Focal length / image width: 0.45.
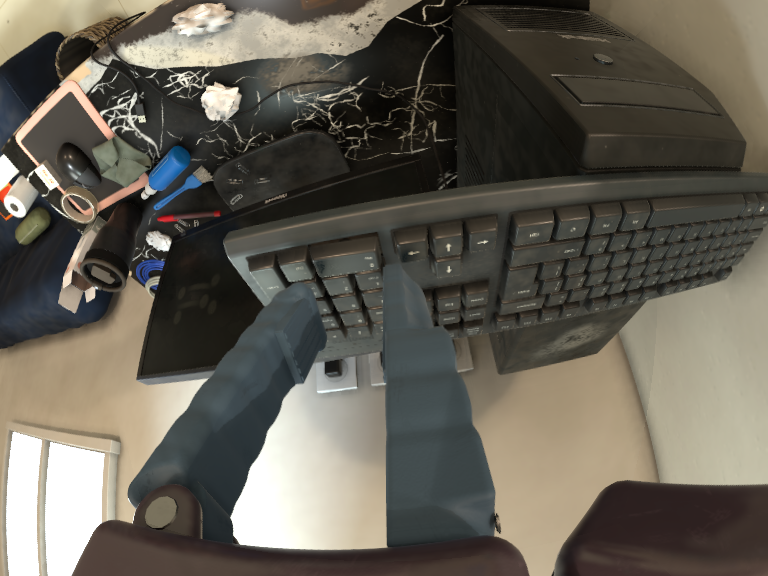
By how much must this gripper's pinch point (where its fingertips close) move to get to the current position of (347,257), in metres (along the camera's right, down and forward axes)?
(-0.021, -0.020, -0.013)

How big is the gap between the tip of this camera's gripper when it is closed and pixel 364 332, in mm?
65

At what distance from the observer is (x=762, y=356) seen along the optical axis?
8.20 inches

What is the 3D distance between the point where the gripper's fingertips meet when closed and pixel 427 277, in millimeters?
36

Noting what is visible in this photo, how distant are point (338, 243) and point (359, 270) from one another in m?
0.019

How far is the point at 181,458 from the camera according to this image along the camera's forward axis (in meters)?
0.081

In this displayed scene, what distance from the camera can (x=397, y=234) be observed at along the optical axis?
18.0 cm

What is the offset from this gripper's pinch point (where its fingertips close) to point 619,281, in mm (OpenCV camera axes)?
(180, -9, 33)

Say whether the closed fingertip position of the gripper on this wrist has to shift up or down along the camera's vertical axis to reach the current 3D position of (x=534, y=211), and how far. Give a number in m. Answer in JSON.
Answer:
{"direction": "up", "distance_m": 0.046}

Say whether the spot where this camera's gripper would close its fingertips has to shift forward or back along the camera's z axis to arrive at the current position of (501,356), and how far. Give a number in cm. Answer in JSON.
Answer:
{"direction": "forward", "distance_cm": 25.8}

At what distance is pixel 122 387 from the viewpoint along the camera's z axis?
0.771 meters

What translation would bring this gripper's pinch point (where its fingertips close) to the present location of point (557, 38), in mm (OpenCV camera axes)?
(161, -238, 46)

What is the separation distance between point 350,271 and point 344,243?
0.67 inches

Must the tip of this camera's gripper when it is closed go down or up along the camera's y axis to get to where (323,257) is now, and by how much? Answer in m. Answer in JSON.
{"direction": "up", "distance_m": 0.020}

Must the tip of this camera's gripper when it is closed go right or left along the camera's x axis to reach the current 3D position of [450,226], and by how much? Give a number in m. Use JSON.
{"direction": "right", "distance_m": 0.033}

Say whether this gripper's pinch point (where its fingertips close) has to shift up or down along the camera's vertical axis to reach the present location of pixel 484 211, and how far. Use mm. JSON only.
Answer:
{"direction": "up", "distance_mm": 44}

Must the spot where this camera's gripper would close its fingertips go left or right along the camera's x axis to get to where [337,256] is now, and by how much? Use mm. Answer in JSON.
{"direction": "left", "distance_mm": 26}

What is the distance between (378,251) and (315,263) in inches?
1.34

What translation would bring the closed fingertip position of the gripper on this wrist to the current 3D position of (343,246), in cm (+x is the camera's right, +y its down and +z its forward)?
(-2.3, -2.6, -1.3)

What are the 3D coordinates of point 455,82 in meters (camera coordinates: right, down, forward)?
(0.099, -0.284, 0.417)
